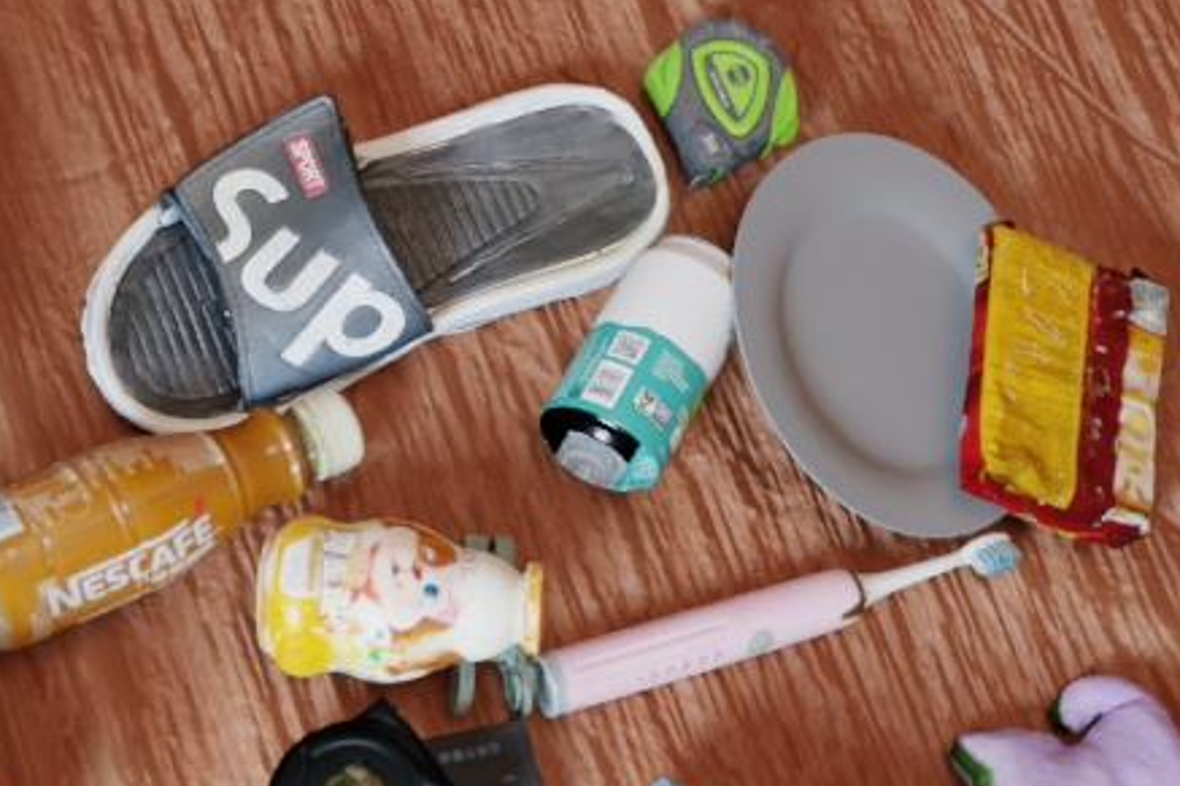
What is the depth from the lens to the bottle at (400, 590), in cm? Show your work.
Edges: (255, 593), (541, 614)
Actual size across the line of sight ~ 11.0 cm
Size in pixels = sqrt((541 - 255)**2 + (614 - 593)**2) = 287 px
Focal length ~ 2480 px
Depth = focal length * actual size / size in pixels = 2480 * 11.0 / 287 = 95.1 cm
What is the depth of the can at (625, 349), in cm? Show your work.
Edges: (714, 244), (580, 480)
Actual size across the line of sight ~ 11.1 cm
Size in pixels = sqrt((714 - 580)**2 + (480 - 244)**2) = 271 px
Depth = focal length * actual size / size in pixels = 2480 * 11.1 / 271 = 101.6 cm
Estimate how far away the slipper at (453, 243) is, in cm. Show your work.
Edges: (83, 335), (646, 124)
Actual size across the line of sight ~ 24.3 cm
Size in pixels = sqrt((646 - 83)**2 + (335 - 124)**2) = 601 px
Depth = focal length * actual size / size in pixels = 2480 * 24.3 / 601 = 100.3 cm
